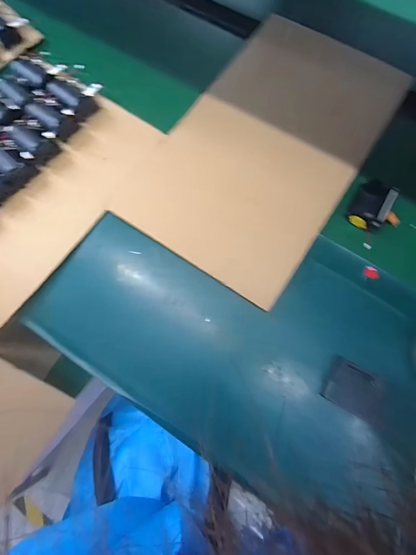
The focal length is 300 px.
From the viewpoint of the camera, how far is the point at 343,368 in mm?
393

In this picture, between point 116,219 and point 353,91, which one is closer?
point 116,219

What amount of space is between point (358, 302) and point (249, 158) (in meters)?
0.28

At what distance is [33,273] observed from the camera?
0.45 metres

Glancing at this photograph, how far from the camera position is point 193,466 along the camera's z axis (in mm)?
454

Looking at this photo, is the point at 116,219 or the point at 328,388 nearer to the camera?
the point at 328,388

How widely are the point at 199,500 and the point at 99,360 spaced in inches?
9.85

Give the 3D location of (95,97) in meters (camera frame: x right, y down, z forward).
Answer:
(-0.196, -0.313, 0.515)

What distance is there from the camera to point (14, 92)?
490mm

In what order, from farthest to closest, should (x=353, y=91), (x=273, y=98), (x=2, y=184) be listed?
(x=273, y=98), (x=353, y=91), (x=2, y=184)

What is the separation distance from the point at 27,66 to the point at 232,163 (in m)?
0.39

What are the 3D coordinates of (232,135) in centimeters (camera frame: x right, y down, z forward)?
(4.2, -24.6, 51.1)

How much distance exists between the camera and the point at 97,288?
0.45m

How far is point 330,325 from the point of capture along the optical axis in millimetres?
433

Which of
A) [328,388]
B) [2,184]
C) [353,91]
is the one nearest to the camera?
[328,388]

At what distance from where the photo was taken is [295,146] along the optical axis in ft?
1.65

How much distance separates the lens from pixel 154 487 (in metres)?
0.43

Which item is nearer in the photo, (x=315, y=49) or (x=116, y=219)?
(x=116, y=219)

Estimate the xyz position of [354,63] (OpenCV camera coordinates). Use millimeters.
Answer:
(257, -376, 519)

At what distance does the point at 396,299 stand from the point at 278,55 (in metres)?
0.52

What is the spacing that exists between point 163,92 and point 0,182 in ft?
1.17

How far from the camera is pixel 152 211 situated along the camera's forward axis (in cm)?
46.6

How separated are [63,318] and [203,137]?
371 millimetres
